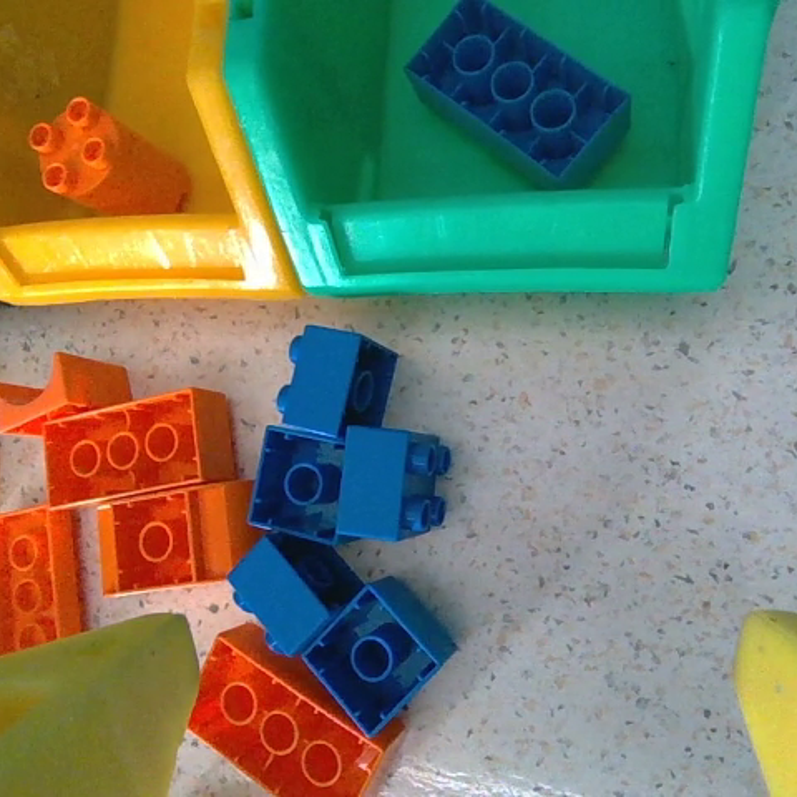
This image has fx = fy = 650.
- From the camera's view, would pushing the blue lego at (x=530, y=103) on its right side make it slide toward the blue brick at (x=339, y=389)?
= yes
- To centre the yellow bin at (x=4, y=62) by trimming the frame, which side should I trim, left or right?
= right
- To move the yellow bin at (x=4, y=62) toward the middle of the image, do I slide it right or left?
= right
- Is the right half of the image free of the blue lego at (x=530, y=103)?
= no
